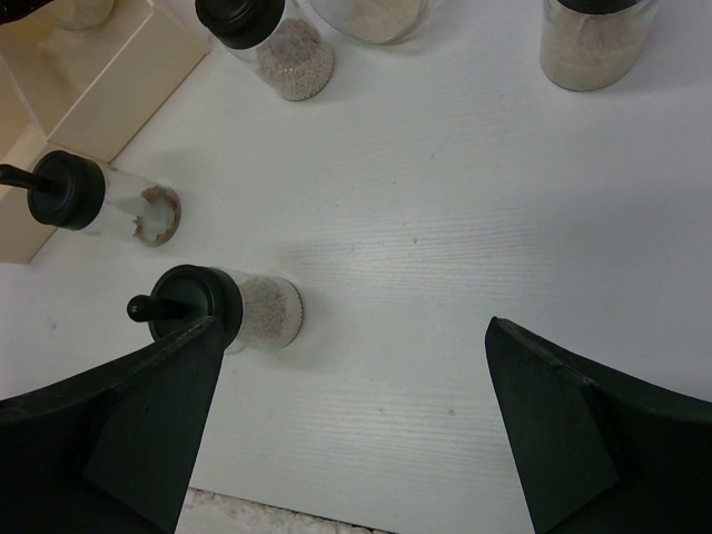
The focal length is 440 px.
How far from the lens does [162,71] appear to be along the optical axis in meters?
0.43

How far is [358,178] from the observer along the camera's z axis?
1.201ft

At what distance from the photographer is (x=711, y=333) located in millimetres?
267

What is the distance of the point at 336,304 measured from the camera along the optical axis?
0.36m

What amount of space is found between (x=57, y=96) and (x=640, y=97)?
1.845ft

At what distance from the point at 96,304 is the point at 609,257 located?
1.567ft

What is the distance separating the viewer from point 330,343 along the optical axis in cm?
35.8

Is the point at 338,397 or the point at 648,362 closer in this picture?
the point at 648,362

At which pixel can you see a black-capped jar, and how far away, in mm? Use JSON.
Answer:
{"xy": [223, 305], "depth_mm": 277}

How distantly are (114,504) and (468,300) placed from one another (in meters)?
0.27

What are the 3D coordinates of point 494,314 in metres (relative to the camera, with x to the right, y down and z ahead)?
(0.102, 0.035, 0.315)

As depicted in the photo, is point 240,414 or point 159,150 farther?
point 159,150

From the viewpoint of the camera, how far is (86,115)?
0.41 metres

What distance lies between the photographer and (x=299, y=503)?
1.153 feet

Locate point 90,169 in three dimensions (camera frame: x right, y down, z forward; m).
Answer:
(-0.209, -0.076, 0.347)

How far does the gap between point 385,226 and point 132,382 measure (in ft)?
0.91

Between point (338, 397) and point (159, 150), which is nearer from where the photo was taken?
point (338, 397)

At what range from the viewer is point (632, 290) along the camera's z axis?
28.5 cm
